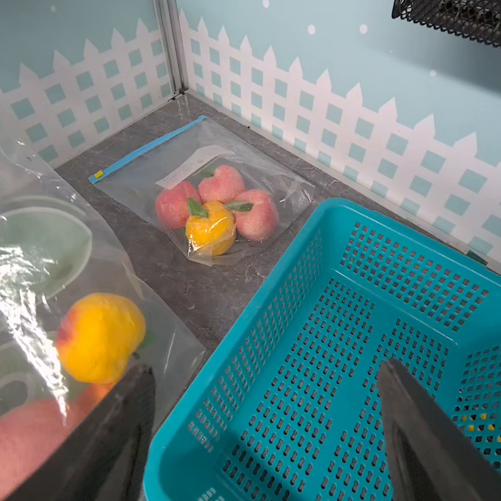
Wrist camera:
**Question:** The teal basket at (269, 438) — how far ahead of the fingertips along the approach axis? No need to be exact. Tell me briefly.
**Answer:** The gripper's remaining advance to be level with the teal basket at (269, 438) is 6 in.

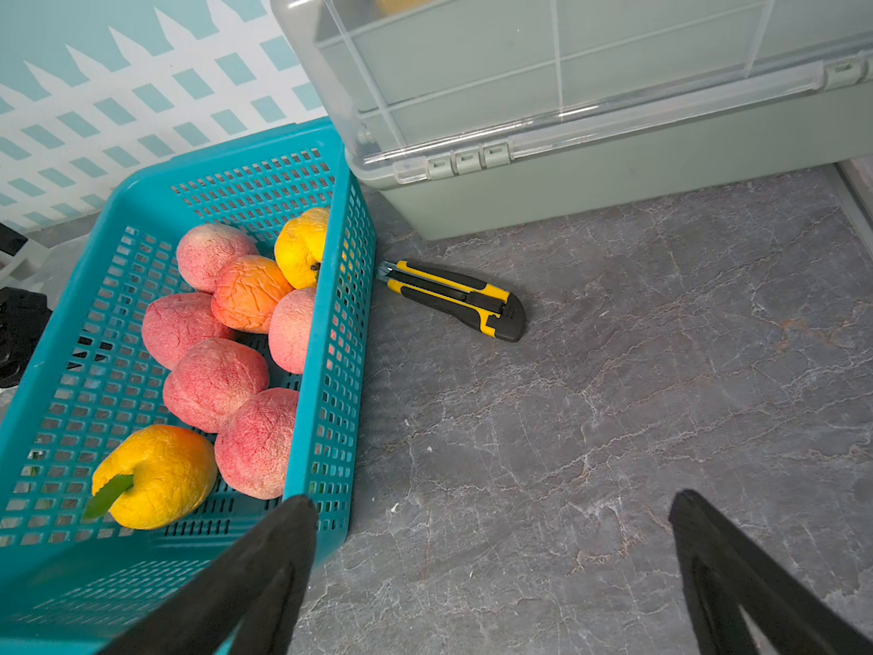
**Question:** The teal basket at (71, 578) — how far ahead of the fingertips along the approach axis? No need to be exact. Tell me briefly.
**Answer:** The gripper's remaining advance to be level with the teal basket at (71, 578) is 4 in.

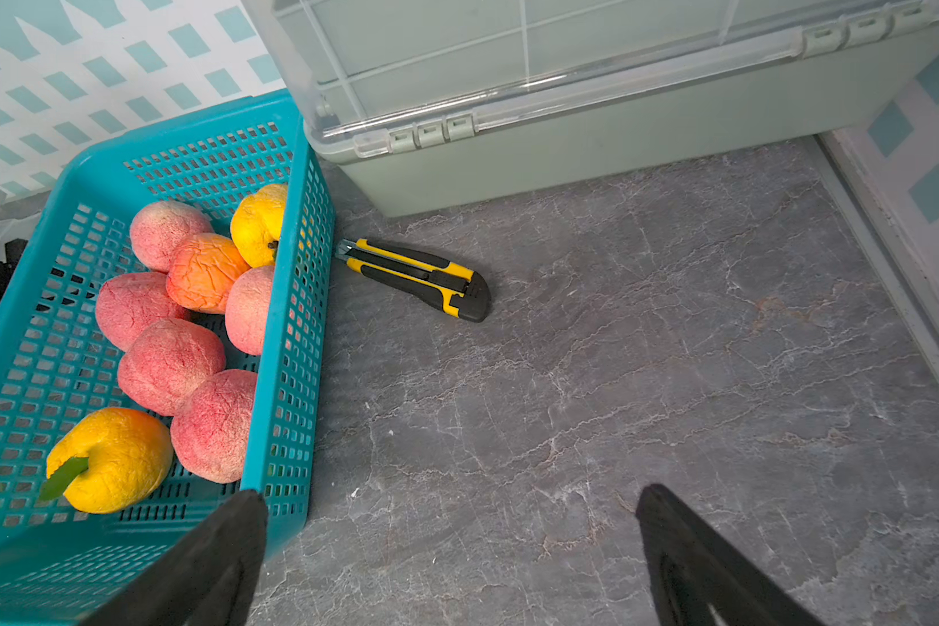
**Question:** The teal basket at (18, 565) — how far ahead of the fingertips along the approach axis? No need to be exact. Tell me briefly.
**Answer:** The gripper's remaining advance to be level with the teal basket at (18, 565) is 4 in.

